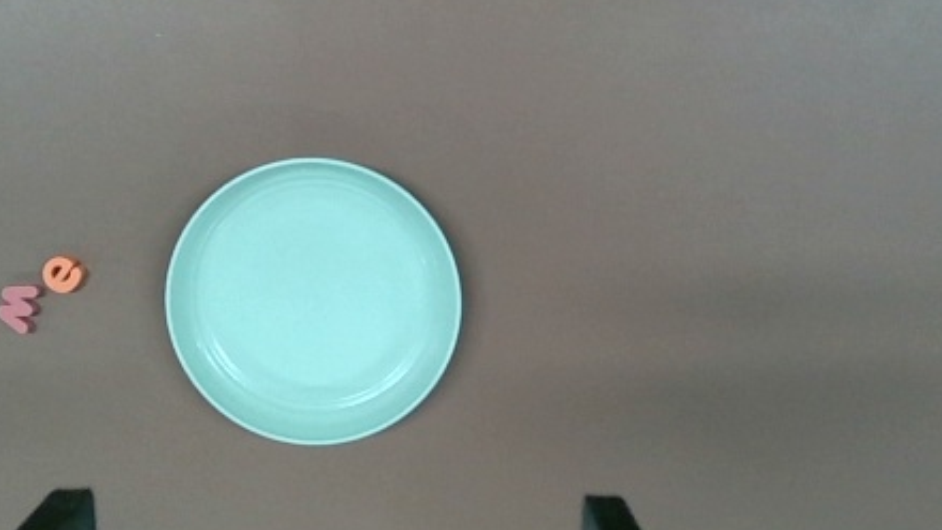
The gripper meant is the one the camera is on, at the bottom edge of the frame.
**In this picture, the round mint-green plate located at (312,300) is left of the gripper or right? Tell me briefly.**
It's left for the round mint-green plate.

**Along the line the hand is pointing, how far ahead of the fingertips does the round mint-green plate lie? Tell me briefly.**
Approx. 16.2 inches.

